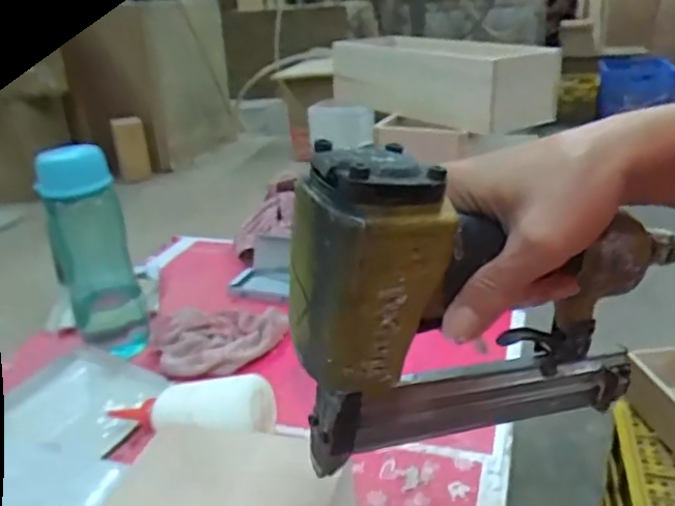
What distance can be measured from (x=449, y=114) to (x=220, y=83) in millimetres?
1058

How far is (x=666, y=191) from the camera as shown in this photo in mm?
304

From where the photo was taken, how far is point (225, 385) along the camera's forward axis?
0.521 m

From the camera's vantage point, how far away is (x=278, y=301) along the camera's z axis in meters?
0.774

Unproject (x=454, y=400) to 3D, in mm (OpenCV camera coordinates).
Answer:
(64, 81, 334)

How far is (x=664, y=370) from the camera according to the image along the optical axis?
1099 mm

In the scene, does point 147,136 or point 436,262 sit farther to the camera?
point 147,136

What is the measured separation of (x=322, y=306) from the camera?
25.7 centimetres

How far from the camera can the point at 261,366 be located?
2.131 ft

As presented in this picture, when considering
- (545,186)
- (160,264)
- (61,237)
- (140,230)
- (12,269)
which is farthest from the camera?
(140,230)

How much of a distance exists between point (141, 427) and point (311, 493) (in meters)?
0.276

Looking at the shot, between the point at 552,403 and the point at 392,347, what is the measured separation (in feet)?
0.501

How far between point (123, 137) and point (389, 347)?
3.988 ft

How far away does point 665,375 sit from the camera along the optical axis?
1.094 meters

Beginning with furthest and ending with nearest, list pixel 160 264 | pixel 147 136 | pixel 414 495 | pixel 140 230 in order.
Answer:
pixel 147 136, pixel 140 230, pixel 160 264, pixel 414 495

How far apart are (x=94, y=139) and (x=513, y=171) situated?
151.4 cm

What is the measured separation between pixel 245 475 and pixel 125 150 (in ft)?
3.773

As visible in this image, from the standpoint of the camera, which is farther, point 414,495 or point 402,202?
point 414,495

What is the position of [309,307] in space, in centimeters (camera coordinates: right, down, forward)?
(-1.2, 2.4, 26.5)

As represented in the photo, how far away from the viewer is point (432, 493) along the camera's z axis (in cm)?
46.0

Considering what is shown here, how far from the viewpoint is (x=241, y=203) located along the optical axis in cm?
131.2

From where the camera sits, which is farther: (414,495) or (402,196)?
(414,495)

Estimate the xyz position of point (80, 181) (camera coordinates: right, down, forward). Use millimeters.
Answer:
(-260, -72, 619)
